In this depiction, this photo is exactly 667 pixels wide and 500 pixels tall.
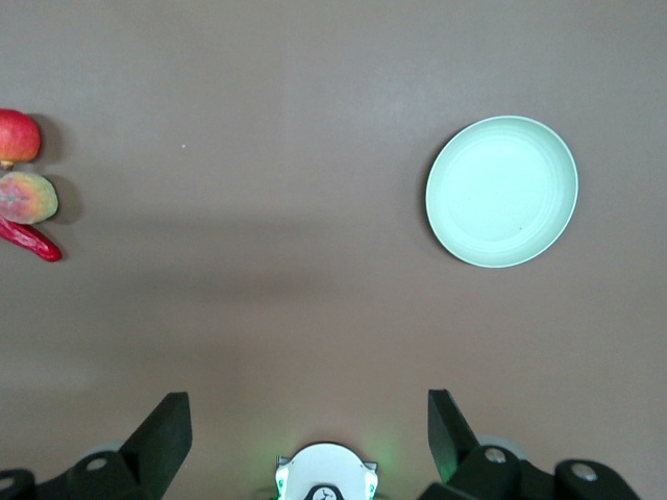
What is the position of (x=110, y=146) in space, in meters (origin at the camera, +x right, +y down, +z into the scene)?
(-0.349, -0.164, 0.621)

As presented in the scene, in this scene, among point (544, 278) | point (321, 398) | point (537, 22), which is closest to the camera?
point (537, 22)

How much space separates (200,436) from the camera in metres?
0.74

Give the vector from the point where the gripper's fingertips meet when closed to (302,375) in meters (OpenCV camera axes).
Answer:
(-0.047, 0.156, 0.538)

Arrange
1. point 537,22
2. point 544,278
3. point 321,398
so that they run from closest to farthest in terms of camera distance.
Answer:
point 537,22 → point 544,278 → point 321,398

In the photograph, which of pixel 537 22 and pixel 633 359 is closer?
pixel 537 22

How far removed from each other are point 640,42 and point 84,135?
82.6cm

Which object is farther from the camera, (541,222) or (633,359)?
(633,359)

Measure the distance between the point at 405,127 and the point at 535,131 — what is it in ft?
0.62

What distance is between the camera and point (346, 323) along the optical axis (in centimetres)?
67.7

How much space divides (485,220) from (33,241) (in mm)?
713

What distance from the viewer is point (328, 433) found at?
0.73 metres

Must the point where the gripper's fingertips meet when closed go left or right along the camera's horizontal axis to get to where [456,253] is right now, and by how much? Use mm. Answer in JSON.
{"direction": "right", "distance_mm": 197}

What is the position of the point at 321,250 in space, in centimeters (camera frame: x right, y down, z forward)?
(-2.3, -0.2, 64.9)

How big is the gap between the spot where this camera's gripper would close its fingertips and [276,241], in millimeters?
497

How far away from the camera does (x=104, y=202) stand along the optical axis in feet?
2.11

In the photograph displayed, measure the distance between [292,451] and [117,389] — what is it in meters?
0.34

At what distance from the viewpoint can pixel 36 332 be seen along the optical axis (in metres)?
0.70

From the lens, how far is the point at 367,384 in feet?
2.30

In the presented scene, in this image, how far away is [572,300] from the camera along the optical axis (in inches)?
25.74

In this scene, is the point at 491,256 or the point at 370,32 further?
the point at 491,256

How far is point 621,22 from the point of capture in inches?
21.91

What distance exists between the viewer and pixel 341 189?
625 mm

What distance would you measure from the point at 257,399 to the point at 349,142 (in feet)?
1.54

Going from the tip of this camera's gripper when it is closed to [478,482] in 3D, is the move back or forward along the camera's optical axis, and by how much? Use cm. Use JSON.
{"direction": "back", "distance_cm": 7.1}

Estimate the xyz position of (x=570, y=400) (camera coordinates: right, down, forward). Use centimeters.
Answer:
(40.9, 26.0, 69.6)

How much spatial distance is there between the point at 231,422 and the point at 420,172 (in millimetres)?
548
